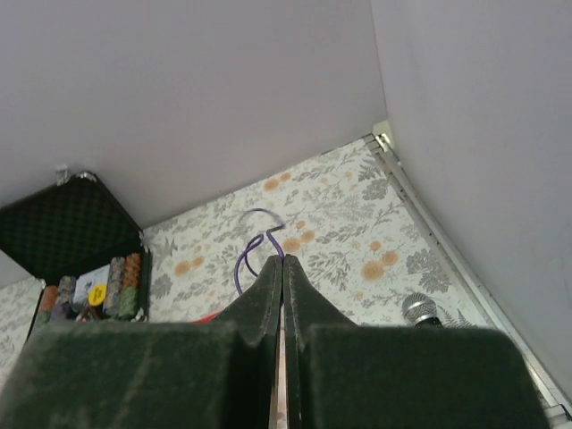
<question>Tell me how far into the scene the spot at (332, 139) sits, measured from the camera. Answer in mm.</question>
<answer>868 millimetres</answer>
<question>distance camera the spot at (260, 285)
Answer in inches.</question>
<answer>4.2 inches</answer>
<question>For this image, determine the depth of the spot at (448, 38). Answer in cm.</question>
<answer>39.9 centimetres</answer>
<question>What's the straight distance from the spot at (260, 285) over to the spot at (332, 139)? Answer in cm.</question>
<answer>80.1 centimetres</answer>
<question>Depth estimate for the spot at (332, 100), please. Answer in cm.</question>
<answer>79.2 centimetres</answer>
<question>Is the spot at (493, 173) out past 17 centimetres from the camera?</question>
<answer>yes</answer>
